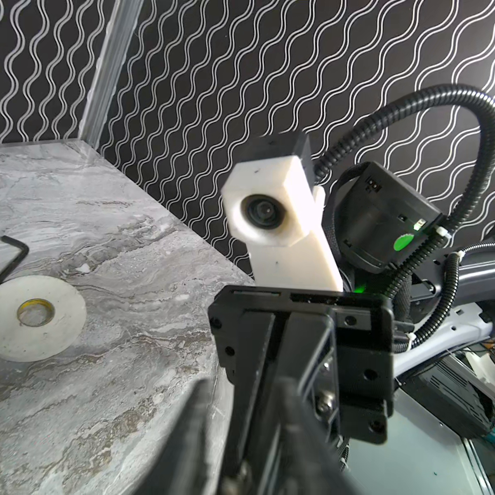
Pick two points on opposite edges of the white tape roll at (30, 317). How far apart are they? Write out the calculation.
Physical size ≈ 11.7 cm
Opposite edges: (29, 275), (29, 361)
Size in pixels = 361 - 275 = 86 px
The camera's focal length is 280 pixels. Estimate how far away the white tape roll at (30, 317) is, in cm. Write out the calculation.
Depth = focal length · physical size / size in pixels = 280 · 11.7 / 86 = 38.1 cm
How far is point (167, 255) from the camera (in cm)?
60.4
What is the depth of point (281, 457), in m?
0.06
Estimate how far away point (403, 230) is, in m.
0.19
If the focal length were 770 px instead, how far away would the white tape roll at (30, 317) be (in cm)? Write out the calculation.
Depth = focal length · physical size / size in pixels = 770 · 11.7 / 86 = 104.8 cm
